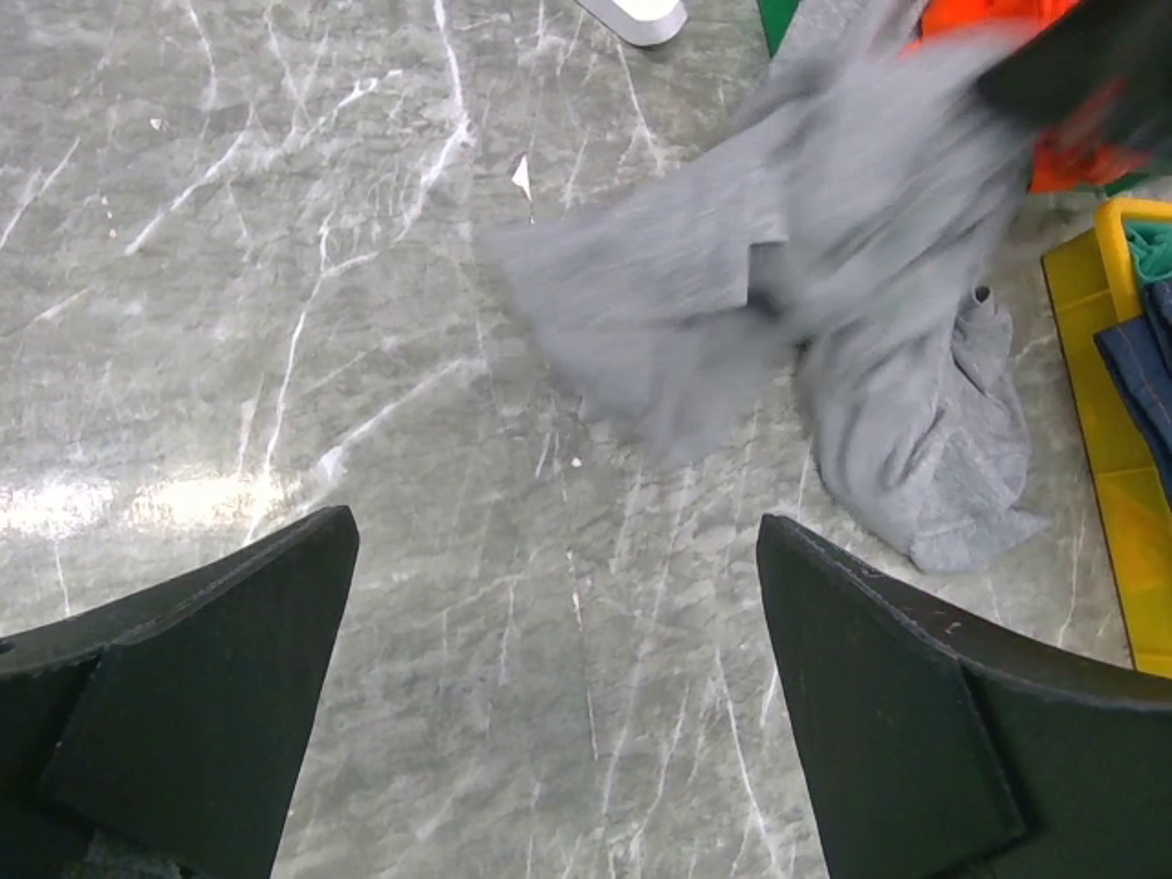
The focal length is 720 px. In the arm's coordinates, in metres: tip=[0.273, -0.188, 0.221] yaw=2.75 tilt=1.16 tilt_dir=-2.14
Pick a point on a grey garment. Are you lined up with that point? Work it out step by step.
Grey garment: at (861, 193)
Going straight down, the gripper lands at: (406, 578)
Offset right in the image ~ 0.186 m
Offset up in the image ~ 0.183 m
Image right, in the arm's axes = (cos(yaw), sin(yaw)) = (cos(2.75), sin(2.75)) = (-0.924, 0.382)
Image up, in the arm's axes = (-sin(yaw), cos(yaw)) = (-0.382, -0.924)
Move = offset right * image right + offset up * image up = 0.186 * (-0.924, 0.382) + 0.183 * (-0.382, -0.924) = (-0.242, -0.098) m
Target = tip + move = (0.273, -0.188) + (-0.242, -0.098) = (0.031, -0.286) m
Distance to move = sqrt((-0.242)**2 + (-0.098)**2) = 0.261 m
Lined up (within 0.02 m)? 0.261 >= 0.02, so no
